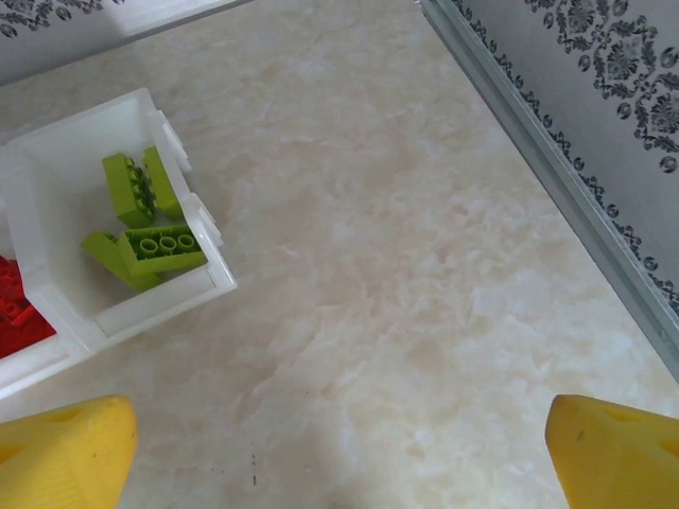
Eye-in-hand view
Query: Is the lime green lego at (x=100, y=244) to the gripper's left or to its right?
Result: Should be left.
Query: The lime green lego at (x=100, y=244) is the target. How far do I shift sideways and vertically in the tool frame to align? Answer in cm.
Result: In the gripper's own frame, pointing the fingers straight at the lime green lego at (x=100, y=244) calls for a shift of 20.0 centimetres left and 6.7 centimetres down.
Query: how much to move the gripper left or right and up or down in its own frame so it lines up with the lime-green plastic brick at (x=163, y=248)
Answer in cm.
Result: It's 14.2 centimetres left and 6.6 centimetres down in the gripper's frame.
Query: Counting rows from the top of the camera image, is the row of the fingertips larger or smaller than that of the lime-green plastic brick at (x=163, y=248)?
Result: The row number is larger for the fingertips.
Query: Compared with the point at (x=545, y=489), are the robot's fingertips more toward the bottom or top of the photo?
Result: The robot's fingertips are closer to the top edge than the point at (x=545, y=489).
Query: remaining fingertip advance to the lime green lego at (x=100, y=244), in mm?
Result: Close to 249 millimetres.
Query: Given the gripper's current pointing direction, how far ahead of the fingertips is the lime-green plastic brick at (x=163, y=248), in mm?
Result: Close to 238 millimetres.
